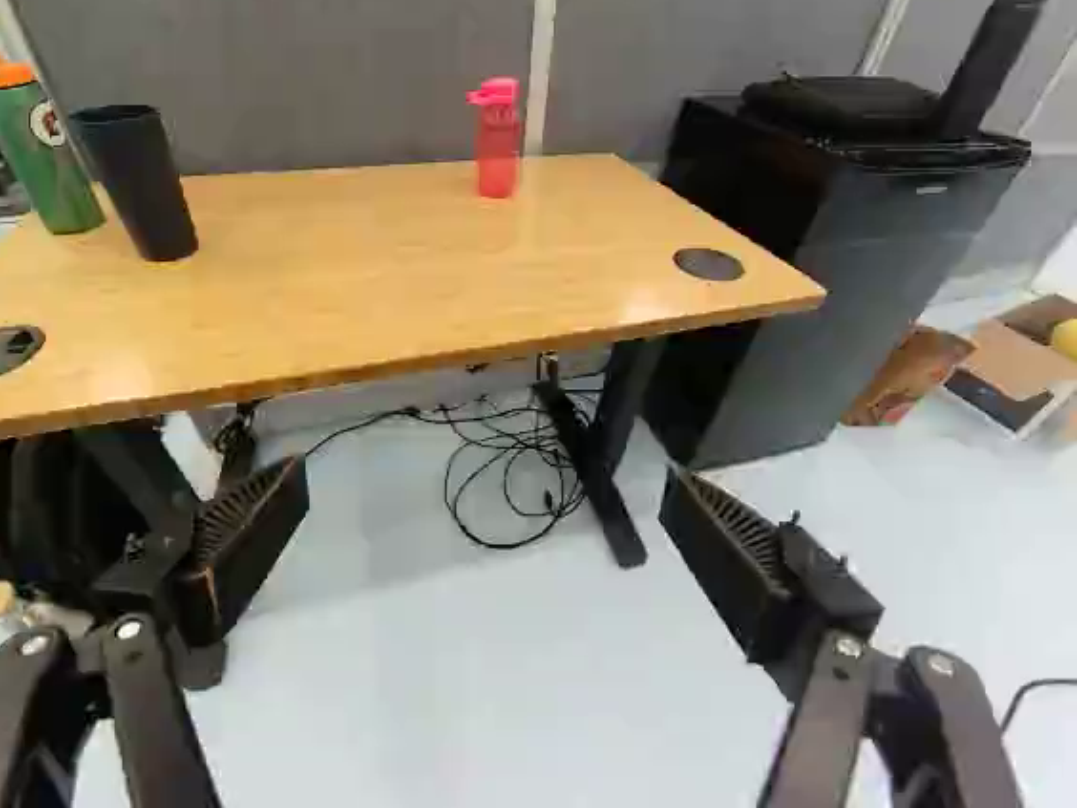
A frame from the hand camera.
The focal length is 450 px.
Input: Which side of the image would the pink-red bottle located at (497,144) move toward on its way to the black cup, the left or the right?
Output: left
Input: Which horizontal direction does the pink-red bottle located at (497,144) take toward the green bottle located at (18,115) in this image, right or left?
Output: left
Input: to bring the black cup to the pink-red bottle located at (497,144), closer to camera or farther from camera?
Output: farther
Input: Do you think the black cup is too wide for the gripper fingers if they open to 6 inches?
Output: nope
